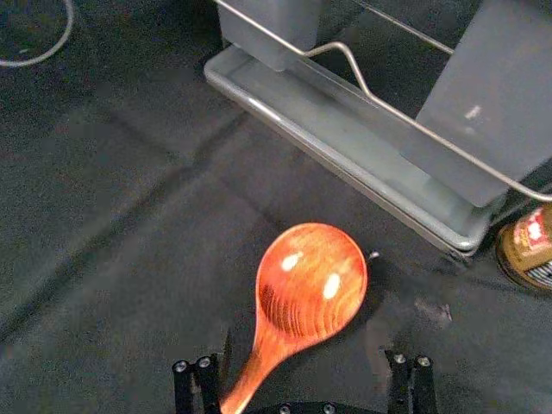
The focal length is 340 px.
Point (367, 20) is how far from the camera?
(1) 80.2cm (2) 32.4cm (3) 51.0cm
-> 2
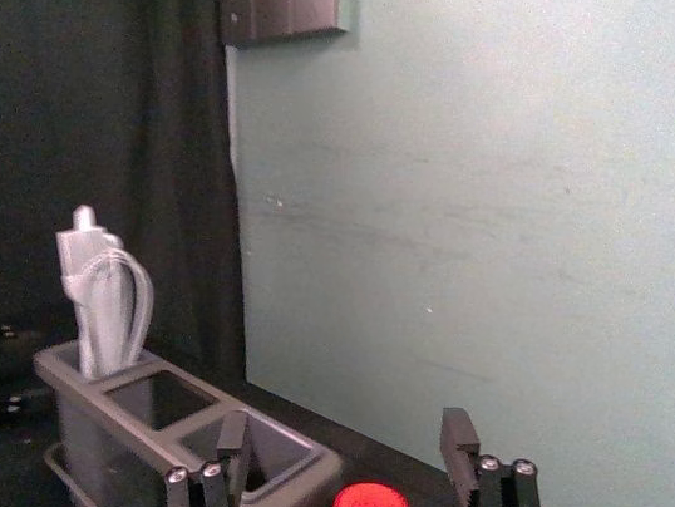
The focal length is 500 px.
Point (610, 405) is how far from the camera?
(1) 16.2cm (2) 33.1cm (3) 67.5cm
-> 3
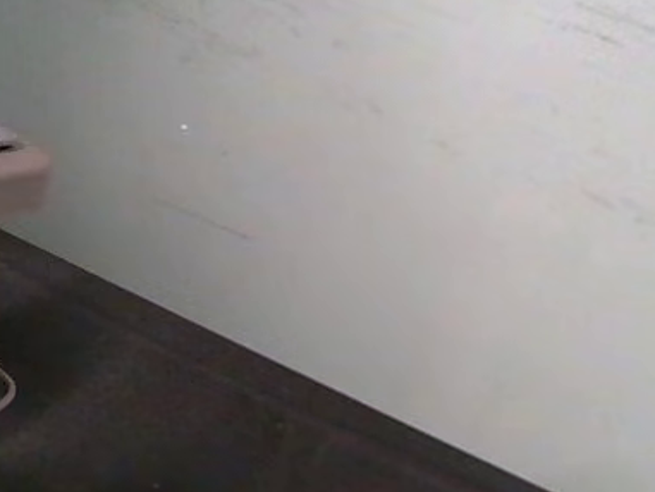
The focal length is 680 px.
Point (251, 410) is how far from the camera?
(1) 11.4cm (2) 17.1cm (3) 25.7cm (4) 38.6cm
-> 4
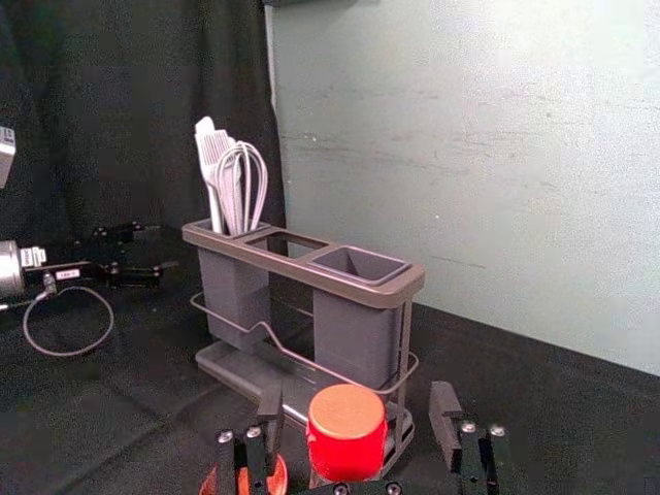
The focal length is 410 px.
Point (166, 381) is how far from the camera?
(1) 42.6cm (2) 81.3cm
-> 1
